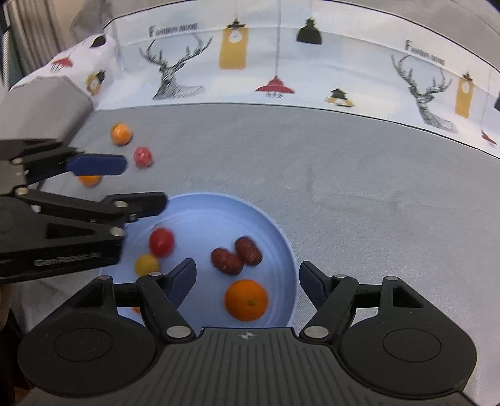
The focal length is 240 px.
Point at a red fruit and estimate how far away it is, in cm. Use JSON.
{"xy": [162, 241], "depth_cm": 22.8}
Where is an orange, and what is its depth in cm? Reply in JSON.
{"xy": [245, 300], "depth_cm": 18.7}
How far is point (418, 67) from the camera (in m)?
0.369
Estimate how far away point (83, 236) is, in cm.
9.3
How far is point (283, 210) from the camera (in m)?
0.273
